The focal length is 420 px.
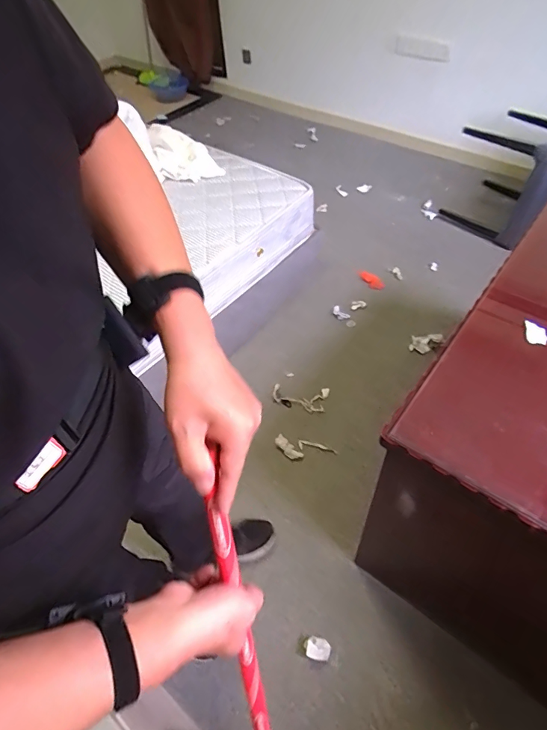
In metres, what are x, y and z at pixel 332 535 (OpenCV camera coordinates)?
(0.180, 0.523, 1.282)

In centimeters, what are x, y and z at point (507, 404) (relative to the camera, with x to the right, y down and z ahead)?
(37.6, 6.3, 67.5)

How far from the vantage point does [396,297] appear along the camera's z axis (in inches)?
72.82

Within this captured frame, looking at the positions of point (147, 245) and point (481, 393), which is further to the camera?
point (481, 393)

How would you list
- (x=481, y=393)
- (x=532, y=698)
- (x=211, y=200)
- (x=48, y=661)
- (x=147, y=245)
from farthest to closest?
1. (x=211, y=200)
2. (x=532, y=698)
3. (x=481, y=393)
4. (x=147, y=245)
5. (x=48, y=661)

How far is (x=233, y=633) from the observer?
0.41m

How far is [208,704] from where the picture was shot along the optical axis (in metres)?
1.04

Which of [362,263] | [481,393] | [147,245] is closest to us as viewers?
[147,245]

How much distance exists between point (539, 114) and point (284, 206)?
4.580ft

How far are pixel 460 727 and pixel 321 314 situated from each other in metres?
1.38

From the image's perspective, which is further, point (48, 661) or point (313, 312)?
point (313, 312)

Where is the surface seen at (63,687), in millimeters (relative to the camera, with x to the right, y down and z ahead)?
(-147, 227, 295)

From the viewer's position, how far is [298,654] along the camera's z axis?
1.08m

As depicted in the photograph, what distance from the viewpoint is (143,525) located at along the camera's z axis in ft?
3.02

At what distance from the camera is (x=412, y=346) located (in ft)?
5.51

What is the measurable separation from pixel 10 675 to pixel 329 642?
1014mm

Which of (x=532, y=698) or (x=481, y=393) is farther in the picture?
(x=532, y=698)

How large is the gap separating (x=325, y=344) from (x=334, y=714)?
118.9 centimetres

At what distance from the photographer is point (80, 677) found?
1.004ft

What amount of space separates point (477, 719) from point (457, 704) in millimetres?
45

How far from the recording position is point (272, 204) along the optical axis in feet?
5.29

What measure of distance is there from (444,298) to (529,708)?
4.673 ft

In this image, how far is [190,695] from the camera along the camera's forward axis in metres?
1.05
